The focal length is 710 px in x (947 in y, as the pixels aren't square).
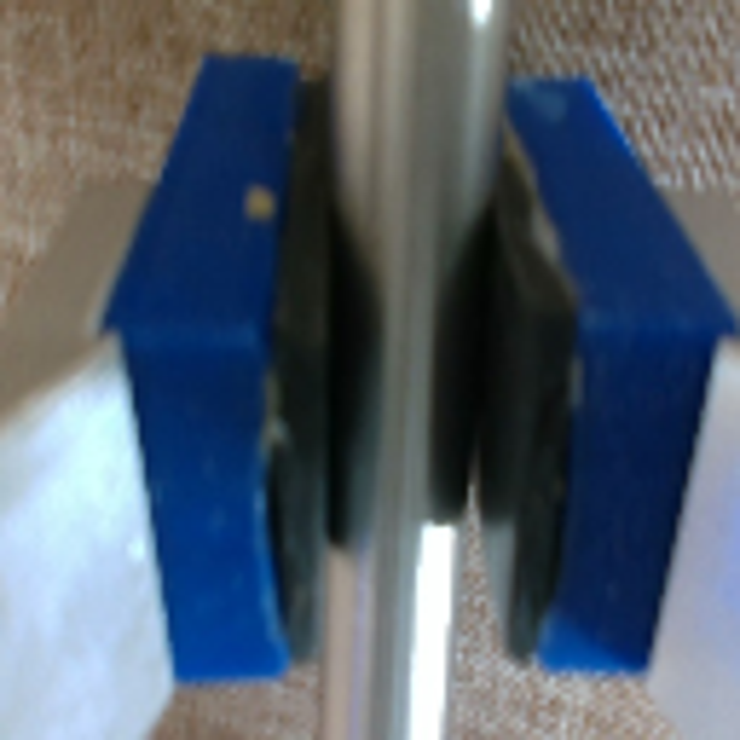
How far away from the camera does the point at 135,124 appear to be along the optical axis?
546mm

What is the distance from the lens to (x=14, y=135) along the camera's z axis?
1.838 ft

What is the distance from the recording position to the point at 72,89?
54.9 cm

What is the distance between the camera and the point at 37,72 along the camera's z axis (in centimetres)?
54.8
